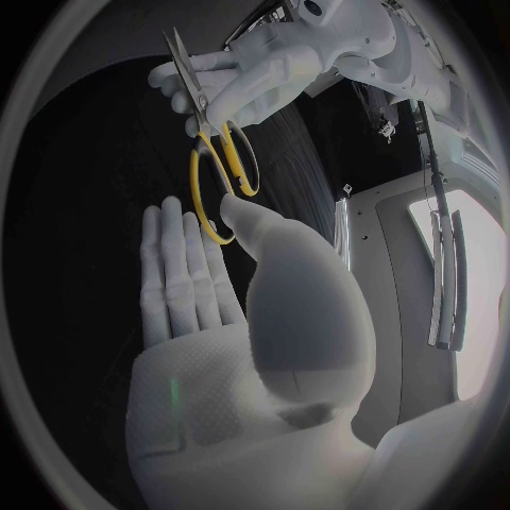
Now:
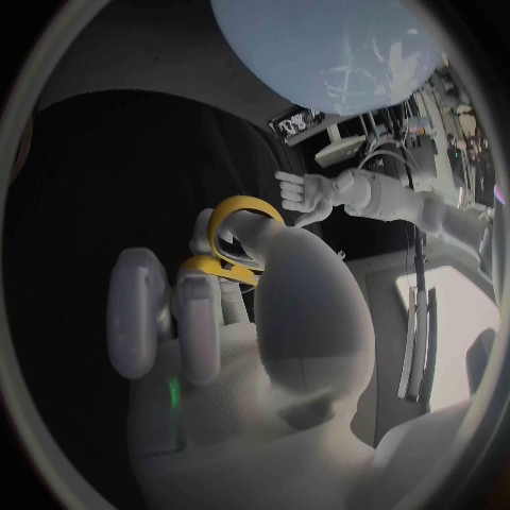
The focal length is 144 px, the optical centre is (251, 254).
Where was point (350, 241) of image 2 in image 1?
[354, 171]
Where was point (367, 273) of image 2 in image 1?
[376, 203]
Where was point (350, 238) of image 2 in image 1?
[353, 168]
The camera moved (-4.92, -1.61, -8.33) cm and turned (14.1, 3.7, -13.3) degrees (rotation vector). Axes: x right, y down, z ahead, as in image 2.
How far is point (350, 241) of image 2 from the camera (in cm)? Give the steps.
Match in image 1: (354, 171)
Lens distortion: too large to triangulate
Depth by eye: about 246.2 cm
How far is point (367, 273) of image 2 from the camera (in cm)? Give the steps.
Match in image 1: (376, 203)
Lens distortion: too large to triangulate
Depth by eye: about 204.1 cm
